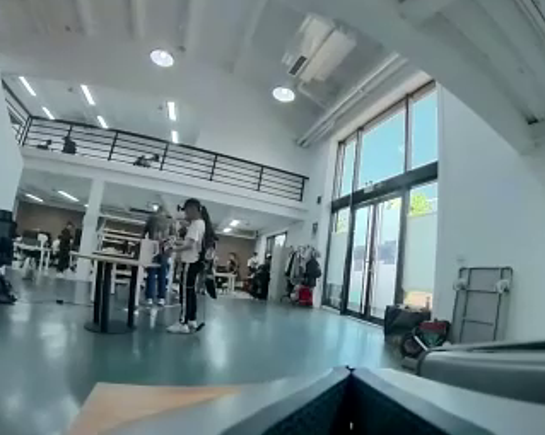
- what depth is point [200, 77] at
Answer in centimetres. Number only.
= 538.3
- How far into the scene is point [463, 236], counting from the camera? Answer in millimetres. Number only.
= 2372
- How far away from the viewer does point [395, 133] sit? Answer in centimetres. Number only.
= 419.2
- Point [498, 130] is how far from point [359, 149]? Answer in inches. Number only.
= 136.6
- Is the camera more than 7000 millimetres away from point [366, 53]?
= no
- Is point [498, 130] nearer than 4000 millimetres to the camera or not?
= yes
